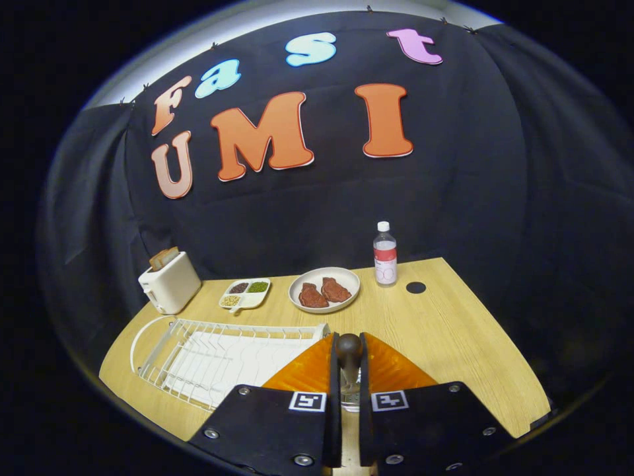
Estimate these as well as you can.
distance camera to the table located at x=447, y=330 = 33.1 centimeters.
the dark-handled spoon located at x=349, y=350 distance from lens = 9.9 centimeters.
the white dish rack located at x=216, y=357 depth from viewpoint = 36.7 centimeters.
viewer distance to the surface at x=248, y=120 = 58.5 centimeters.
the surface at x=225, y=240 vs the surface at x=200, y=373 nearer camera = The surface at x=200, y=373.
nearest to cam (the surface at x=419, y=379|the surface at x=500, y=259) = The surface at x=419, y=379.
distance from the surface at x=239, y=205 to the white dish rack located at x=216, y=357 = 54.8 centimeters.
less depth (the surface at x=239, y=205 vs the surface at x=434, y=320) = The surface at x=434, y=320.
